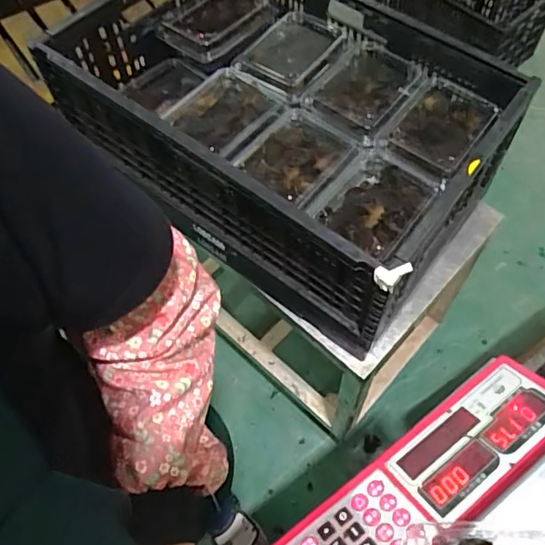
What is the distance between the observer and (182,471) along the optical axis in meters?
0.377

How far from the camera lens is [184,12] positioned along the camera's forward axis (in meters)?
0.919

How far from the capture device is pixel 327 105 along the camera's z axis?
30.05 inches

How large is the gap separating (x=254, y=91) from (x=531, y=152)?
119.5cm

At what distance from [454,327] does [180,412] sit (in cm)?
109.7

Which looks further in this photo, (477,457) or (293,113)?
(293,113)

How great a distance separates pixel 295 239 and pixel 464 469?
0.330m

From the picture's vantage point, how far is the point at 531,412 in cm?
46.7

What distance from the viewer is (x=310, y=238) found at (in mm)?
609

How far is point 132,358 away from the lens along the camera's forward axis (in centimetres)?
39.3

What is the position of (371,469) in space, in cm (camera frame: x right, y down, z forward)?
(8.9, 17.7, 48.1)

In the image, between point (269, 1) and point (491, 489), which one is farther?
point (269, 1)

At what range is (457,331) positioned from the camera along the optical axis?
1.359m

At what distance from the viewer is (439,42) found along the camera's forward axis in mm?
750

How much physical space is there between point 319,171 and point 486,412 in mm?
380

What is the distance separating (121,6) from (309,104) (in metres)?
0.346

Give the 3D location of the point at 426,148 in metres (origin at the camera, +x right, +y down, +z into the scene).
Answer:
(0.217, -0.175, 0.730)

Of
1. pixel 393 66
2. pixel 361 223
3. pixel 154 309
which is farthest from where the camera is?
pixel 393 66

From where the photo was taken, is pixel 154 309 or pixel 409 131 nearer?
pixel 154 309

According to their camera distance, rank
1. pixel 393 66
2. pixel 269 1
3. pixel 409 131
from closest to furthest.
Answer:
pixel 409 131 → pixel 393 66 → pixel 269 1

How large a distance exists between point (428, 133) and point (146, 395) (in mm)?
545

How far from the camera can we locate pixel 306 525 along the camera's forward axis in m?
0.464

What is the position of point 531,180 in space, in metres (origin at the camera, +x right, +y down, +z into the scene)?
(0.805, -0.286, 1.584)
